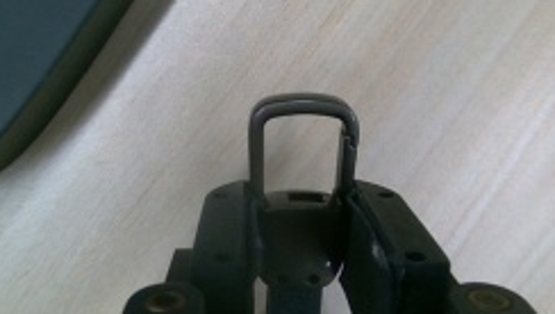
Prompt: Give the 3D distance separating the point at (305, 69) and the point at (446, 7). Measure in inches. Answer in JSON.
Response: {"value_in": 1.7}

Prompt: What depth would a depth sensor at the camera report for the point at (44, 26)? Measure in inches. Answer in JSON.
Response: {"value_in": 4.8}

Prompt: What's the length of the vector from the point at (153, 205) to the point at (44, 26)? Measure in inches. Answer in JSON.
Response: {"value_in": 2.1}

Prompt: Compute the depth of the point at (446, 7) in camera coordinates. Measure in inches. Answer in JSON.
Response: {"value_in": 5.5}

Prompt: Could you tell me how far apart the point at (378, 221) and the point at (526, 10) really are? Measure in inches. Answer in JSON.
Response: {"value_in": 3.7}

Prompt: What's the depth of the point at (483, 296) in this frame? Measure in inches. Answer in JSON.
Response: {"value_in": 2.9}

Prompt: Tell me the distance from the camera to the point at (153, 205). Measure in inches. Answer in JSON.
Response: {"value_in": 5.1}

